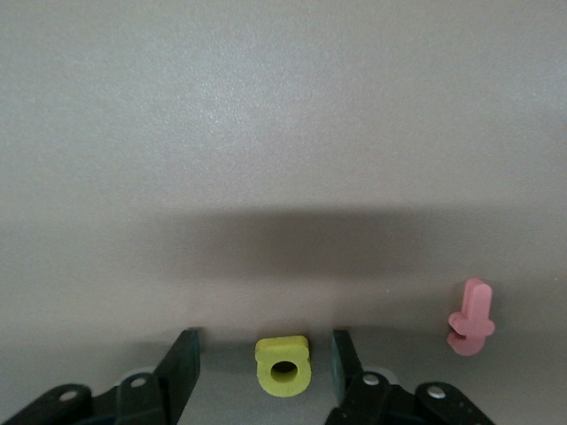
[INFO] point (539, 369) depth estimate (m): 0.160
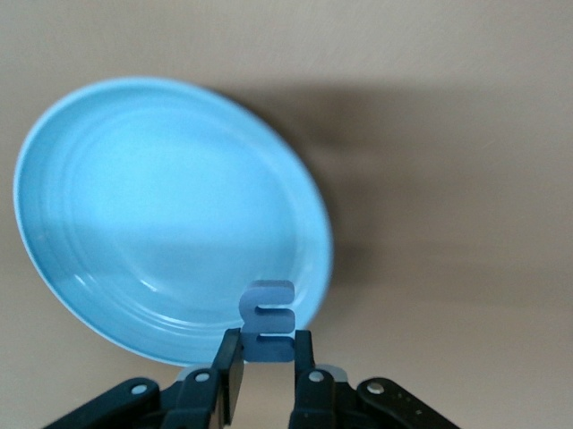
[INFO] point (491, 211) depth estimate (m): 0.204
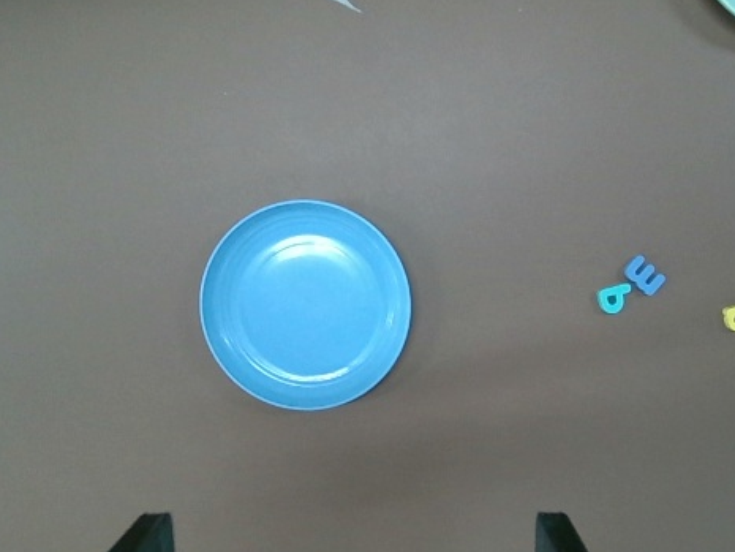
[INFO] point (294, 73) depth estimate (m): 0.585
